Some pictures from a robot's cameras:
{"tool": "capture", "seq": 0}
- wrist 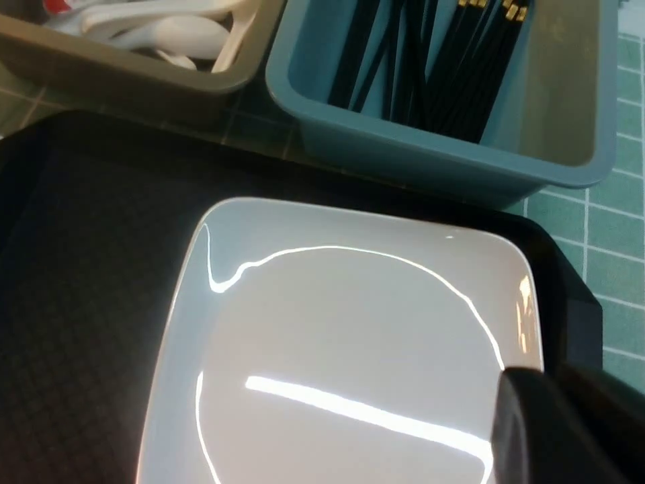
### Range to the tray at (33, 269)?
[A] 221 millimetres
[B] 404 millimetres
[B]

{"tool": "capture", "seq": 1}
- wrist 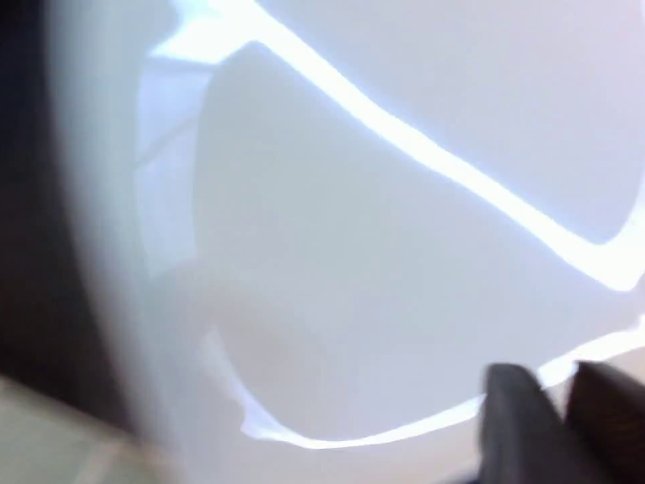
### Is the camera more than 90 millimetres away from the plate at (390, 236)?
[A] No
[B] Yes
[B]

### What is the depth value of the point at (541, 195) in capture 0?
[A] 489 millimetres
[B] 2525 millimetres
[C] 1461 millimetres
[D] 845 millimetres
[A]

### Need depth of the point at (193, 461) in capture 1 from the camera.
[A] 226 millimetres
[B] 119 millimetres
[A]

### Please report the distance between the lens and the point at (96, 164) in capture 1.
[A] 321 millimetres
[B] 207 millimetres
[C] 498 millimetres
[B]

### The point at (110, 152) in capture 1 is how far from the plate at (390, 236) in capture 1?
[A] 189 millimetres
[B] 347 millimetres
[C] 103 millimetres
[C]

